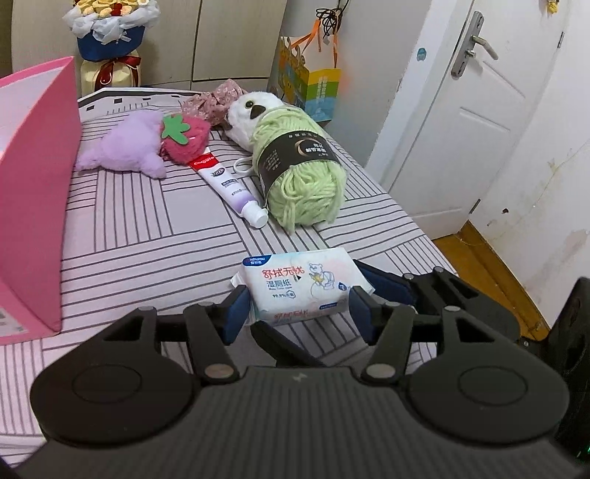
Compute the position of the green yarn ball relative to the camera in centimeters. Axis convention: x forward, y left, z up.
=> 21.9, -0.3, 5.0
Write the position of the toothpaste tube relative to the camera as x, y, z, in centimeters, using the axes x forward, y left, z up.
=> 25.5, 6.7, 4.2
